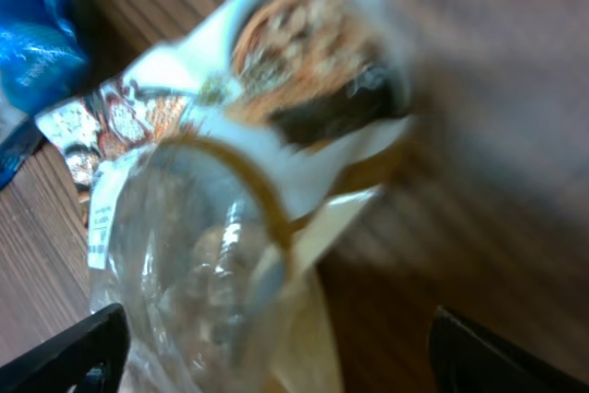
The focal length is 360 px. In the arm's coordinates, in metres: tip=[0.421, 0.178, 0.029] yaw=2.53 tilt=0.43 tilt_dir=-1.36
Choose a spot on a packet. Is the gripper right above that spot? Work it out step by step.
Packet: at (8, 56)
Going straight down, the gripper lands at: (305, 283)
Gap right in the picture ≈ -0.092 m
Gap up in the picture ≈ 0.075 m
Picture right, in the arm's axes = (cos(yaw), sin(yaw)) = (cos(2.53), sin(2.53)) = (-0.819, 0.574)
Picture up, in the arm's axes = (-sin(yaw), cos(yaw)) = (-0.574, -0.819)
Move = gap right · picture right + gap up · picture up = -0.092 · (-0.819, 0.574) + 0.075 · (-0.574, -0.819) = (0.032, -0.114) m
Target = tip + move = (0.421, 0.178) + (0.032, -0.114) = (0.453, 0.064) m
Length of the move = √(0.032² + (-0.114)²) = 0.118 m
Lined up (within 0.02 m)? 0.118 ≥ 0.02, so no
